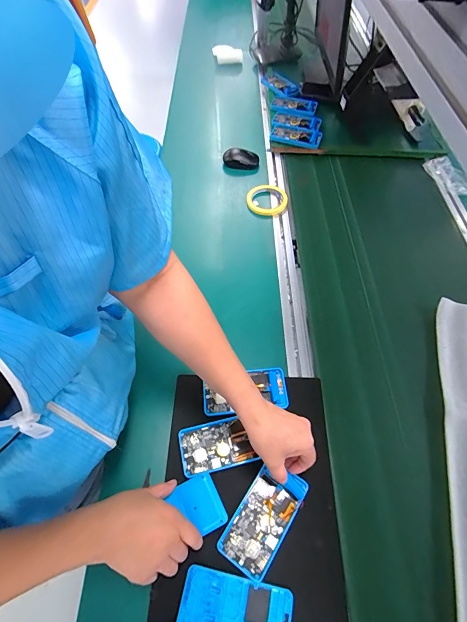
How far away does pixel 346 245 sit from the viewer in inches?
29.48

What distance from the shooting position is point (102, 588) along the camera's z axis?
432 millimetres

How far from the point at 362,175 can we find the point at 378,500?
77.9cm

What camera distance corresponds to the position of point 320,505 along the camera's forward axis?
1.555 ft

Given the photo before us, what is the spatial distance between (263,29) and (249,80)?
228mm

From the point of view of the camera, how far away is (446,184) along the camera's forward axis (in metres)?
0.87

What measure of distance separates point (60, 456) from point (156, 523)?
0.13m

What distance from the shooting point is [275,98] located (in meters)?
1.01

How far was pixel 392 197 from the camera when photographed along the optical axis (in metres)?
0.86

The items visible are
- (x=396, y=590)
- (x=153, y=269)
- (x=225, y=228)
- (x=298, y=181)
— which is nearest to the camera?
(x=153, y=269)

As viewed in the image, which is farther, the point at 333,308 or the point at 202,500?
the point at 333,308

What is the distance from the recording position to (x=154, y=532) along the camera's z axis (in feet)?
1.21

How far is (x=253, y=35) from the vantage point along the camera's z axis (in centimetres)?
129.1

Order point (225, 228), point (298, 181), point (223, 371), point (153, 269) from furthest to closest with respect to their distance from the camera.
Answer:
1. point (298, 181)
2. point (225, 228)
3. point (223, 371)
4. point (153, 269)

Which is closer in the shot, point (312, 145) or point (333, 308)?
point (333, 308)

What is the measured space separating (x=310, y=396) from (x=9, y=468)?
0.42 meters

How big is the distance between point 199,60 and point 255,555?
5.027 ft

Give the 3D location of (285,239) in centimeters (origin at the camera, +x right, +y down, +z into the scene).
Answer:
(12.2, -16.7, 76.8)

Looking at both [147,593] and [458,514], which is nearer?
[147,593]

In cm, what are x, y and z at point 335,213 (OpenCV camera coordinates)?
(25.0, -24.0, 80.7)

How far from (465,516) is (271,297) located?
0.46 m

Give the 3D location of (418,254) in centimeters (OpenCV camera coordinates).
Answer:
(40.9, -12.5, 72.7)

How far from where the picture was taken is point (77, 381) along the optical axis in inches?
13.43
